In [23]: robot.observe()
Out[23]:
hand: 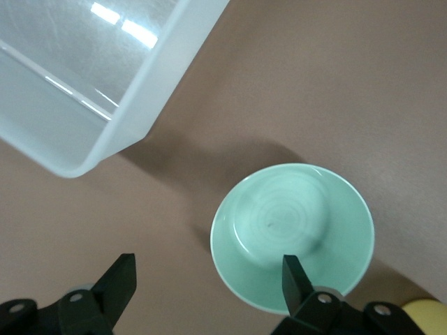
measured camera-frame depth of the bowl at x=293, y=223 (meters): 0.244
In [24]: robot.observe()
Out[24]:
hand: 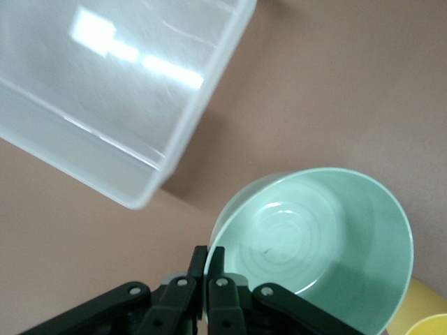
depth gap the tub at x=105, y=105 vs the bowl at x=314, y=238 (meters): 0.140
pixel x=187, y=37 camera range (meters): 0.303
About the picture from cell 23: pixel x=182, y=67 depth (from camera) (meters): 0.203
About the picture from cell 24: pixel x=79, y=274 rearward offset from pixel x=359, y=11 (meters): 0.092
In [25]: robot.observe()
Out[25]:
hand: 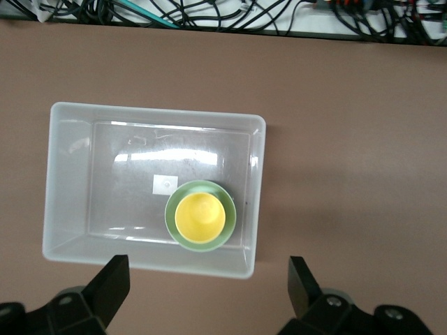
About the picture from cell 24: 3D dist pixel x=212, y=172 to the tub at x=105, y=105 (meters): 0.153
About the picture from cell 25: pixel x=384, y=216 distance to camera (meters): 0.488
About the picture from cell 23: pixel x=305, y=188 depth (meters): 0.237
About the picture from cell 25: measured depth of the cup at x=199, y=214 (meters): 0.437
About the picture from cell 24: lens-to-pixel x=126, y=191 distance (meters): 0.258
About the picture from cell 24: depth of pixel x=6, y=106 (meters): 0.302
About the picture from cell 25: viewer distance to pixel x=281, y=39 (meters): 0.487
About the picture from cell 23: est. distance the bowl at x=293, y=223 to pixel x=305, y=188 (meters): 0.034
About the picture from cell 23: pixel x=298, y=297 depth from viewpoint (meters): 0.118
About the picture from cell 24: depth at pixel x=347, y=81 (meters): 0.295
